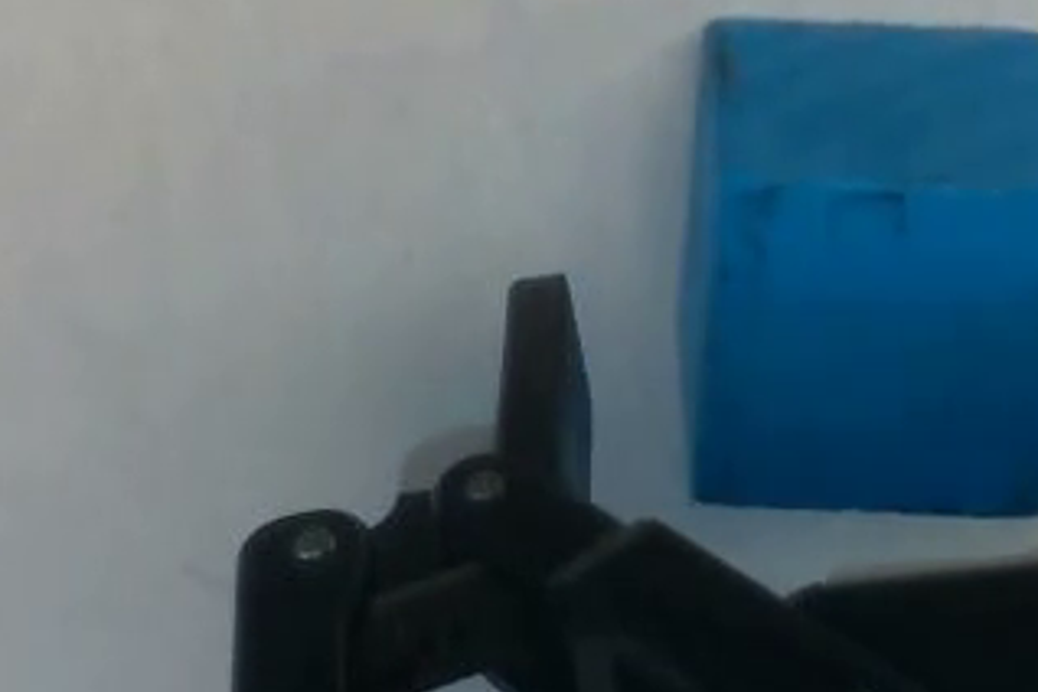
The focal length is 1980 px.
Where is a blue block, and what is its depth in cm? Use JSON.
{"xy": [899, 223], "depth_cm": 24.1}
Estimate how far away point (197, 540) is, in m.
0.331
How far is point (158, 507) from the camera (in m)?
0.326
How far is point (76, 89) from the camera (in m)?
0.282
